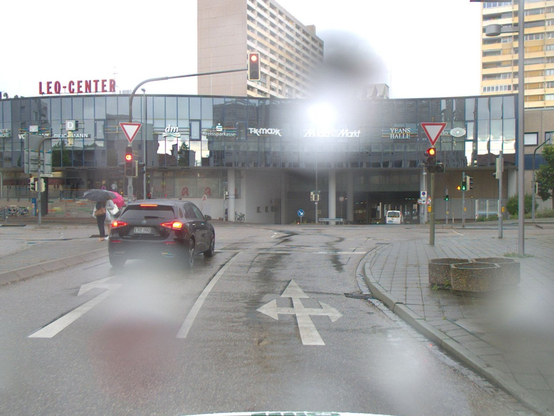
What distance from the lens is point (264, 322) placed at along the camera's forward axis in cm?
727

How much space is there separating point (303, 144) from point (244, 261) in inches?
1827

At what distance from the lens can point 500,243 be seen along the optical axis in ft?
60.3

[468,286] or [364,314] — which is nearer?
[364,314]

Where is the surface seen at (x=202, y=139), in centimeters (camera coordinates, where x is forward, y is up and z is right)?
(5693, 670, -766)

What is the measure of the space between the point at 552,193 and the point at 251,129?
31.4 meters

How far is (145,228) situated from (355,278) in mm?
4450

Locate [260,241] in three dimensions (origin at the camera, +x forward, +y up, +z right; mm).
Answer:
(20608, -1161, -596)

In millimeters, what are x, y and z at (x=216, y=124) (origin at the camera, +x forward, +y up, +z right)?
(57479, 8175, -6253)

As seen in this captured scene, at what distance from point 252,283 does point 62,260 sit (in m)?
4.45

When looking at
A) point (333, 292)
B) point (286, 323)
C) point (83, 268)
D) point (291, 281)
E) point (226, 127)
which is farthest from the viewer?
point (226, 127)

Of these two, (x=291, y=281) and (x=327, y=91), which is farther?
(x=327, y=91)

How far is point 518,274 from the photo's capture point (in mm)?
10338

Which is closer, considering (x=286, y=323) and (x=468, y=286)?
(x=286, y=323)

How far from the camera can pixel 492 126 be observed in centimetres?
5755

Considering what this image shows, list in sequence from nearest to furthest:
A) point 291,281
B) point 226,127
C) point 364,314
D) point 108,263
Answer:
point 364,314
point 291,281
point 108,263
point 226,127

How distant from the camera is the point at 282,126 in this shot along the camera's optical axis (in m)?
59.1

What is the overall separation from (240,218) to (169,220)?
51.7 metres

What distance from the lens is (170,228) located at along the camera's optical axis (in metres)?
11.7

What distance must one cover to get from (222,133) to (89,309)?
1985 inches

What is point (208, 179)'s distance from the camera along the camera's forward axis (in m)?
62.3

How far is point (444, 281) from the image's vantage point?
9363 millimetres

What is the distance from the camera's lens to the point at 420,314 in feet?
25.1
